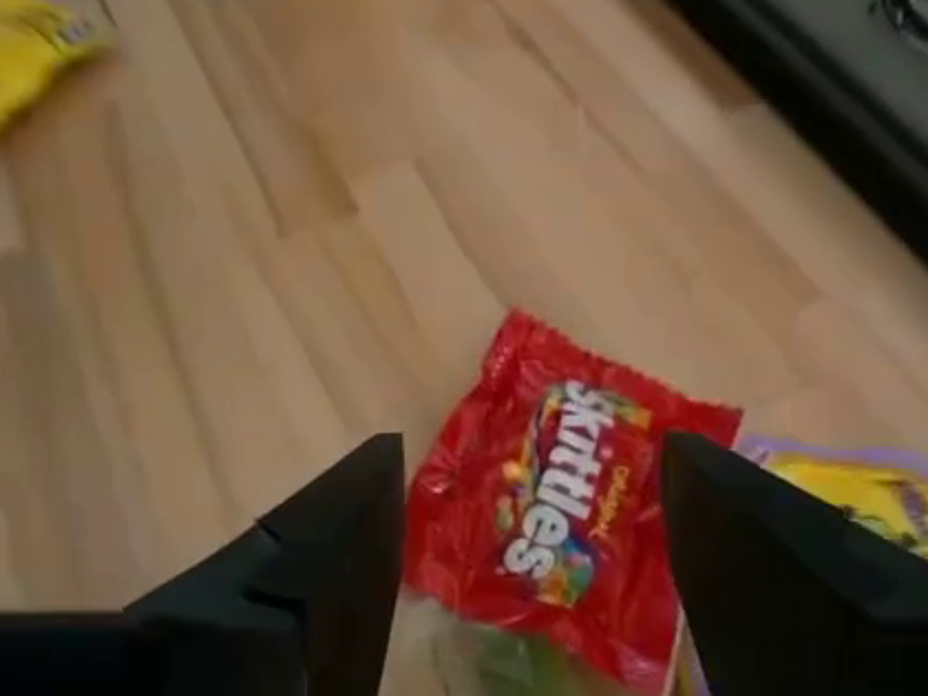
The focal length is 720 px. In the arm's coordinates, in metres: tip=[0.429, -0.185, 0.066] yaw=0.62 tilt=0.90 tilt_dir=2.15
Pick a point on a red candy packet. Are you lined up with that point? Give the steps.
Red candy packet: at (538, 538)
Where the gripper would land if it went straight down: (483, 566)
Offset right in the image ~ 0.013 m
Offset up in the image ~ 0.006 m
Image right, in the arm's axes = (cos(yaw), sin(yaw)) = (cos(0.62), sin(0.62)) = (0.814, 0.581)
Image up, in the arm's axes = (-sin(yaw), cos(yaw)) = (-0.581, 0.814)
Move = offset right * image right + offset up * image up = 0.013 * (0.814, 0.581) + 0.006 * (-0.581, 0.814) = (0.007, 0.012) m
New position = tip + move = (0.429, -0.185) + (0.007, 0.012) = (0.436, -0.173) m
Distance to move = sqrt(0.007**2 + 0.012**2) = 0.014 m
Lined up (within 0.02 m)? 0.014 < 0.02, so yes
